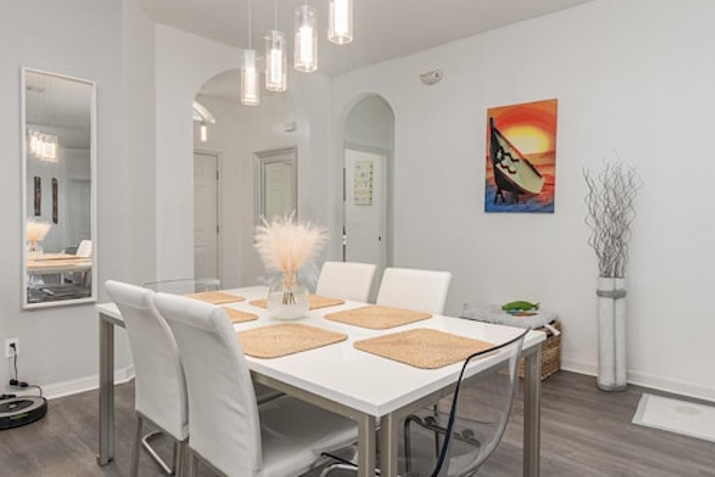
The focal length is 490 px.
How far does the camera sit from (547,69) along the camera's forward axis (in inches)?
140

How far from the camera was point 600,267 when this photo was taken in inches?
127

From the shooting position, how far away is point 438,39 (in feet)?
13.3

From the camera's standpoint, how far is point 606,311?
3.11 meters

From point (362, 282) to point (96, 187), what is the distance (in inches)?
74.7

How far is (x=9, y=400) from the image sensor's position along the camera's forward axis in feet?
9.48

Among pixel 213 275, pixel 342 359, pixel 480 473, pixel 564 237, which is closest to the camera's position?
pixel 342 359

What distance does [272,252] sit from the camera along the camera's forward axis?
2055 mm

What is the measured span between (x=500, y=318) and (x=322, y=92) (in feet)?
10.2

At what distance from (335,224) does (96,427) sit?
3.00 meters

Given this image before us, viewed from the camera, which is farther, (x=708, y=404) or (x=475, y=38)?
(x=475, y=38)

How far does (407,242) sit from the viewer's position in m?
4.58

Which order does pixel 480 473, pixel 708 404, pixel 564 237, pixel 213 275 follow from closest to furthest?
pixel 480 473 → pixel 708 404 → pixel 564 237 → pixel 213 275

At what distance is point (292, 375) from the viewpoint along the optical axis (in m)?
1.36

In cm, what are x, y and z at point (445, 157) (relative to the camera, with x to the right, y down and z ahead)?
(78, -71, 424)

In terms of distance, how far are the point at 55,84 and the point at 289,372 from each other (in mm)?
2763

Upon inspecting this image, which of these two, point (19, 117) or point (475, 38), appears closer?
point (19, 117)

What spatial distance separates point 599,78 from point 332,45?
7.28ft

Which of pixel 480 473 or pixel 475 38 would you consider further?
pixel 475 38

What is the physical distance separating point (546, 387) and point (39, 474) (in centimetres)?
282

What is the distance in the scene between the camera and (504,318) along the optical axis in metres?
3.43

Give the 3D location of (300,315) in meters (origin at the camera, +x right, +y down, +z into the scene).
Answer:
(-0.23, 0.32, 2.10)

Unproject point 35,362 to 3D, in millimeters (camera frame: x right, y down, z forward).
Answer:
(-1947, 749, 3131)
